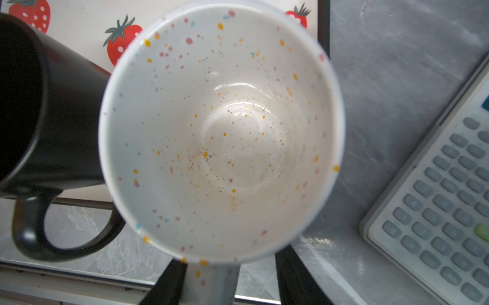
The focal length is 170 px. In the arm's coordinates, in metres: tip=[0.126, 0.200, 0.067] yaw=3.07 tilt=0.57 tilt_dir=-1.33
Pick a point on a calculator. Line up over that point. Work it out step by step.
Calculator: at (425, 224)
Going straight down, the gripper lands at: (236, 245)
Gap right in the image ≈ 0.123 m
Gap up in the image ≈ 0.003 m
Image right, in the arm's axes = (cos(yaw), sin(yaw)) = (cos(3.07), sin(3.07)) = (-0.997, 0.072)
Image up, in the arm's axes = (-sin(yaw), cos(yaw)) = (-0.072, -0.997)
Move = gap right × image right + gap up × image up = 0.123 × (-0.997, 0.072) + 0.003 × (-0.072, -0.997) = (-0.123, 0.006) m
Goal = tip + move = (0.126, 0.200) + (-0.123, 0.006) = (0.003, 0.206) m
Length of the move = √((-0.123)² + 0.006²) = 0.123 m
Lined up already (within 0.02 m)? 0.123 ≥ 0.02, so no
